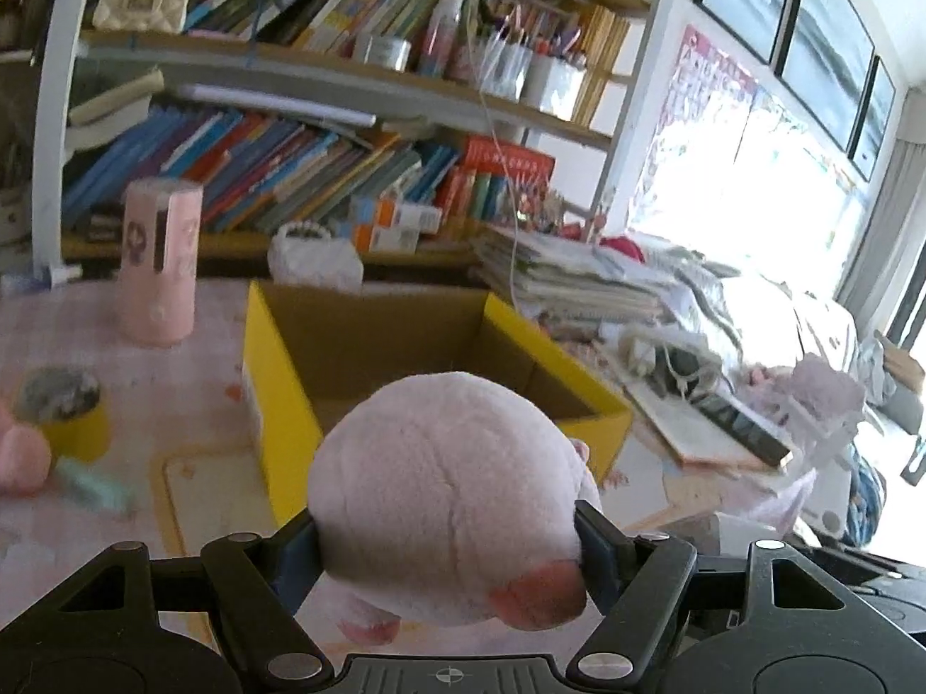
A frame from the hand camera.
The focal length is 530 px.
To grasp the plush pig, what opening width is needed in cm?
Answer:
about 7.2 cm
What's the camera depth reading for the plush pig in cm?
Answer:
about 11.1 cm
